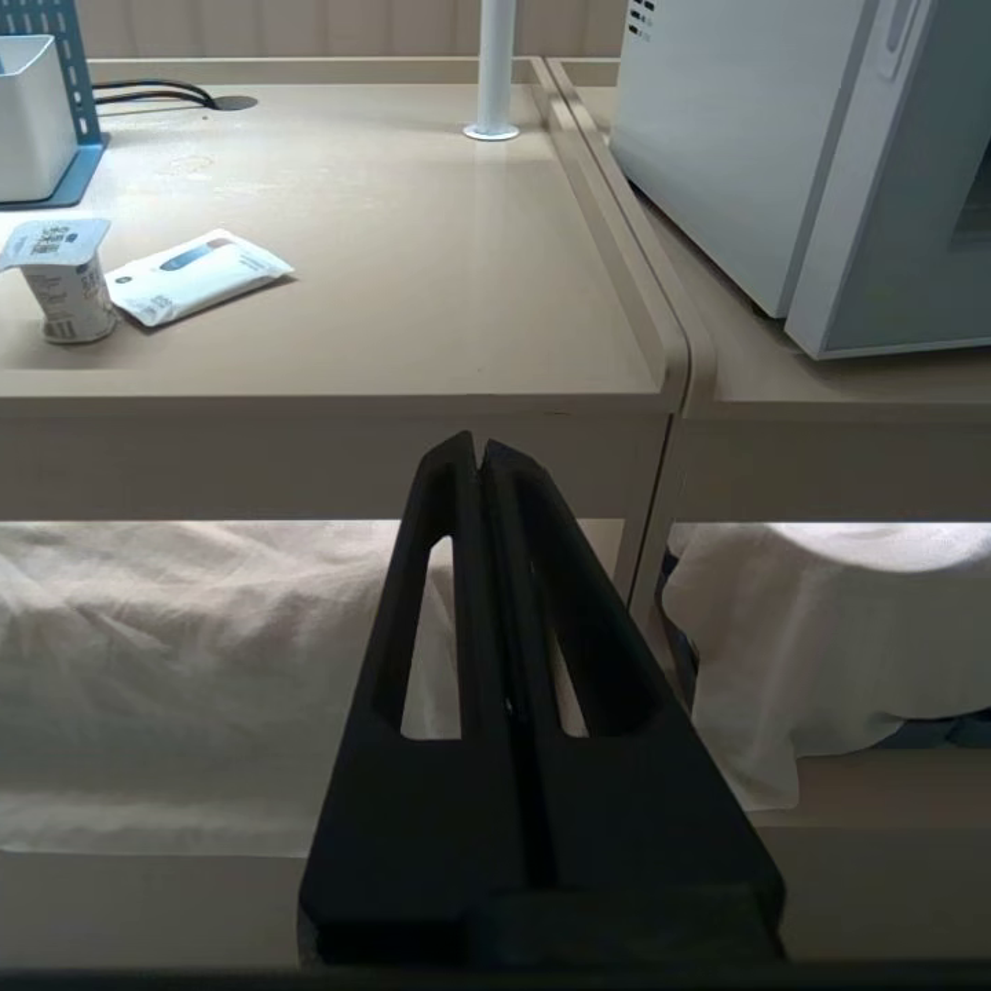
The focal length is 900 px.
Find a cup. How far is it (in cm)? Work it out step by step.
Position in the image: (59, 281)
Endpoints: (48, 219), (59, 344)
Apparent size = √((59 - 48)² + (344 - 219)²) = 125 px
True size ≈ 7.7 cm
Depth = focal length · true size / apparent size = 900 · 7.7 / 125 = 55.4 cm
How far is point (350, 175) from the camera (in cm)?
81.4
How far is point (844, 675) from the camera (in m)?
0.832
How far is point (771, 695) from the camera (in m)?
0.847
